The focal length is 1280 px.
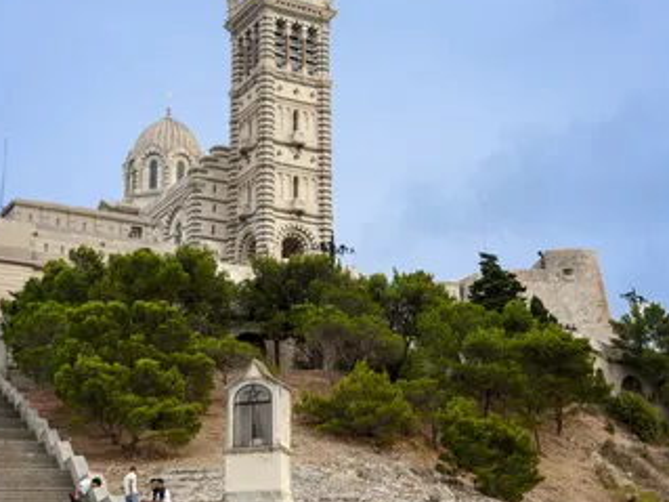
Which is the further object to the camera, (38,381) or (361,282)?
(361,282)

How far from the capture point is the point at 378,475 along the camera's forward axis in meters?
33.9

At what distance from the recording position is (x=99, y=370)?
3288 centimetres

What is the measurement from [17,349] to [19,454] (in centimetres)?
1033

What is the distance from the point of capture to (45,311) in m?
40.4

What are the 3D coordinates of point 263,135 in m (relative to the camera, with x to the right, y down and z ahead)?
(-3.92, -6.35, 70.13)

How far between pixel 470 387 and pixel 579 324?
20959 millimetres

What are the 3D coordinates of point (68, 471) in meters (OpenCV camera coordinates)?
(-5.95, 4.91, 29.00)

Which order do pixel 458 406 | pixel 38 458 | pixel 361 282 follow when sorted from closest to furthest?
pixel 38 458, pixel 458 406, pixel 361 282

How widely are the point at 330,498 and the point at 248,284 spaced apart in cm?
2636

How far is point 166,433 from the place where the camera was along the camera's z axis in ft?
108

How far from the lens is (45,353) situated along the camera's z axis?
3839 cm

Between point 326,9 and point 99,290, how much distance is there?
36.5 meters

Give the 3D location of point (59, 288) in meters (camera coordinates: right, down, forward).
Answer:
(-9.89, 1.35, 46.34)

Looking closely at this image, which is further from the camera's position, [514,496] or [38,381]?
[38,381]

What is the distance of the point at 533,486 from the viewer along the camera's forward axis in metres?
36.1

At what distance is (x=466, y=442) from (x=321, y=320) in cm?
1122

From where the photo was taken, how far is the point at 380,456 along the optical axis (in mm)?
36851

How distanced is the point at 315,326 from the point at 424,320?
4.89 m

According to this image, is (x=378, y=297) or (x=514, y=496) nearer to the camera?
(x=514, y=496)

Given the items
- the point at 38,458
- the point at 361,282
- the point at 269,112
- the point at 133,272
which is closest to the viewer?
the point at 38,458

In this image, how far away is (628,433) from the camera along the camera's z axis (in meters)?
53.4

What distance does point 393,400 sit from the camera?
124ft
